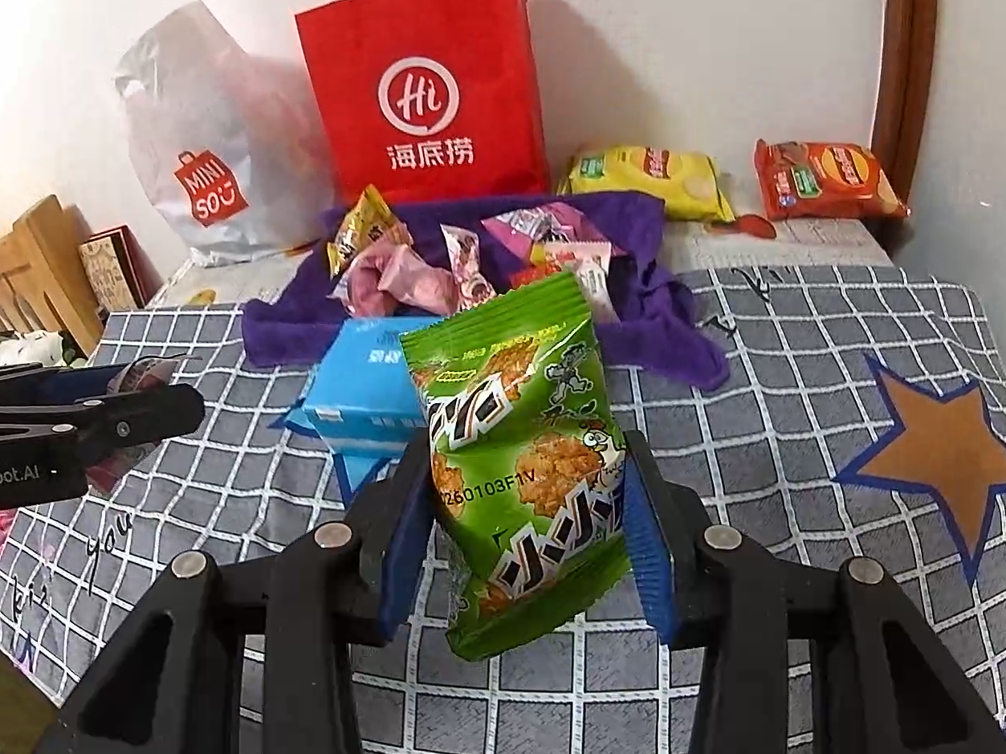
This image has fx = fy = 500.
To fill a windowsill from end to end, which would you need a greater number of, the orange chip bag at <841, 181> or the green snack packet at <524, 435>?
=> the green snack packet
Moving straight from the camera at a steady speed, which of the yellow crisp packet at <685, 181> or the green snack packet at <524, 435> would be reached later?
=> the yellow crisp packet
To shift the view from the yellow crisp packet at <685, 181> toward the green snack packet at <524, 435>, should the camera pan right or left?
=> left
If a scanner read the photo column by column starting from the right, which would it reach first: the green snack packet at <524, 435> or the yellow crisp packet at <685, 181>?
=> the yellow crisp packet
On a crowded shelf, which would be harder to squeeze into a gap, the orange chip bag at <841, 181> or the green snack packet at <524, 435>?
=> the orange chip bag
